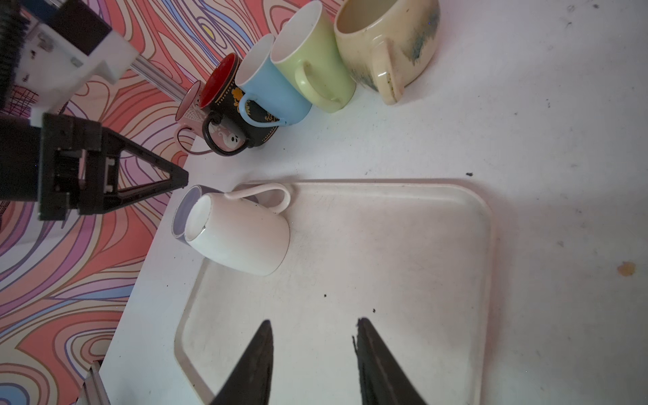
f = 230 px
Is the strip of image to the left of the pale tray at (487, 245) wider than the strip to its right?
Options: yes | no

yes

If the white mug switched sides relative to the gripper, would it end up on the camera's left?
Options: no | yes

no

